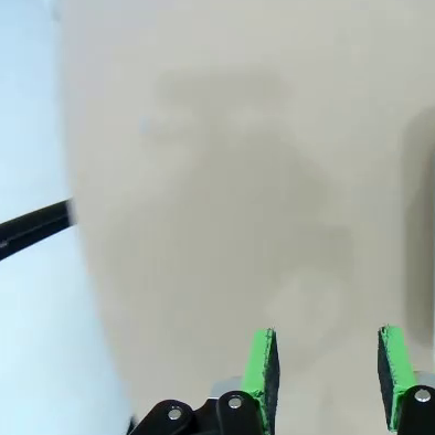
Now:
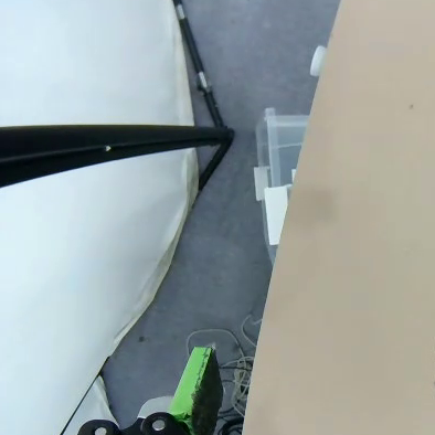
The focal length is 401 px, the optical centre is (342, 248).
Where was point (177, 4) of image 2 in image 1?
hidden
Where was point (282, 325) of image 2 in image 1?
[134, 383]
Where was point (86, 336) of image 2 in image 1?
[90, 403]
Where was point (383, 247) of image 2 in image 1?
[181, 289]
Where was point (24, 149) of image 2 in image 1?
out of view
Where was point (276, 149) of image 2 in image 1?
hidden
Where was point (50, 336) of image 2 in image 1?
[43, 413]
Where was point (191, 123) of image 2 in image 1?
hidden
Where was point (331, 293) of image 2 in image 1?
[157, 345]
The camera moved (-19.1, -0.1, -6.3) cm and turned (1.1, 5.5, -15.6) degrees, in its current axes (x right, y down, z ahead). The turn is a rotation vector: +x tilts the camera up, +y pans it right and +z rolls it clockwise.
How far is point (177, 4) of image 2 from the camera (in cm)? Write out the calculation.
In image 1: hidden, so can't triangulate
Depth ≈ 92.6 cm
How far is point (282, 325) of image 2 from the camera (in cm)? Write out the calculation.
In image 1: (134, 383)
Lens distortion: too large to triangulate
Depth ≈ 35.8 cm
